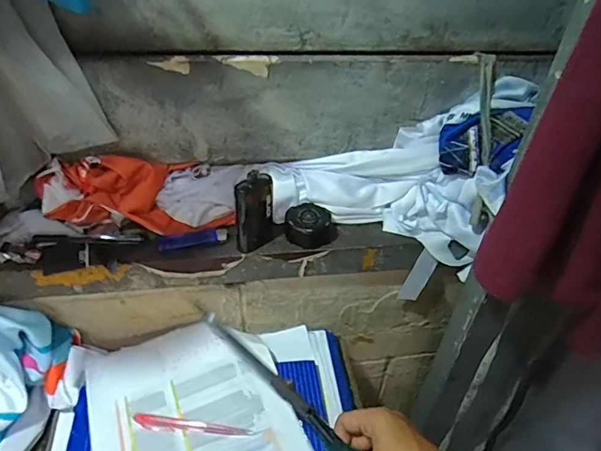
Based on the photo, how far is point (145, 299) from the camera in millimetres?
570

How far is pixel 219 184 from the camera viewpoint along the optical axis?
0.560m

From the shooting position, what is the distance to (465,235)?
21.69 inches

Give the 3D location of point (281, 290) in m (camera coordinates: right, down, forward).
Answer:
(-0.025, 0.085, 0.595)

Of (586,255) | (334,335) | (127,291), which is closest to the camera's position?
(586,255)

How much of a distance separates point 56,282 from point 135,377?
0.151 meters

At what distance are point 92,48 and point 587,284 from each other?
1.741 ft

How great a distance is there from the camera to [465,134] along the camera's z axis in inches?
20.12

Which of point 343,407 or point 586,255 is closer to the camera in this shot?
point 586,255

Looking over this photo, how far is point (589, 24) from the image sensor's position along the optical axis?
30.7 cm

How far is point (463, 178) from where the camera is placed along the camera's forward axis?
0.530 m

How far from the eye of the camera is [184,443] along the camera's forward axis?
0.504m

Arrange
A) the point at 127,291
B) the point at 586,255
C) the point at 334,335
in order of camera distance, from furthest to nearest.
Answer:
1. the point at 334,335
2. the point at 127,291
3. the point at 586,255

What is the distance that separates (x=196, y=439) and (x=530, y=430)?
863mm

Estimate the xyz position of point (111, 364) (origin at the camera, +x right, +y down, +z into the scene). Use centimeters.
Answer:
(-23.6, 17.4, 57.3)

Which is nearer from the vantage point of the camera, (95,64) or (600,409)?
(95,64)

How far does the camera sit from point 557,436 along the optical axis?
3.370ft

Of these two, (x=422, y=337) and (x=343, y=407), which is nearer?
(x=343, y=407)

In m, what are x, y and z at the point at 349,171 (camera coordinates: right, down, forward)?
(0.063, -0.069, 0.578)

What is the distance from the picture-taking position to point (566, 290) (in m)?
0.439

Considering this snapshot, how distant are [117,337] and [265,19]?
0.436m

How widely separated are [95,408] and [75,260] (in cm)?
17.6

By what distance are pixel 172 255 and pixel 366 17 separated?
336 mm
